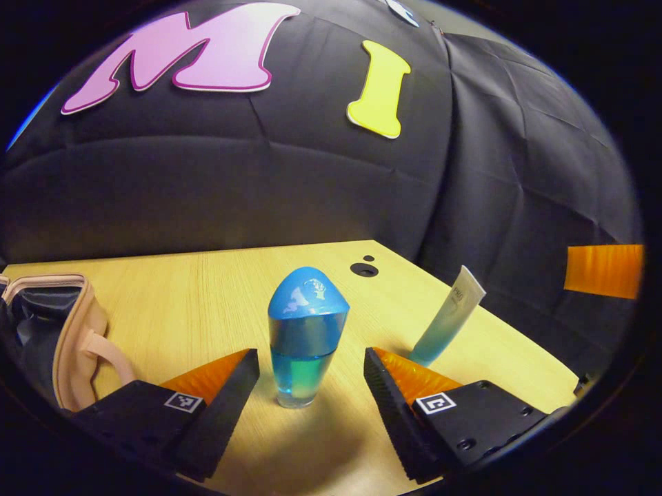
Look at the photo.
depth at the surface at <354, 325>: 0.270 meters
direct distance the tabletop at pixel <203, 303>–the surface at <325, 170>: 0.327 meters
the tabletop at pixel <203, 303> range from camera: 0.252 meters
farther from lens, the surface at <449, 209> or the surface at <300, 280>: The surface at <449, 209>
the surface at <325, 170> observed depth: 0.396 meters
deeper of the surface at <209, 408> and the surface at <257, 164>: The surface at <257, 164>
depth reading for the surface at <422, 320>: 0.295 meters
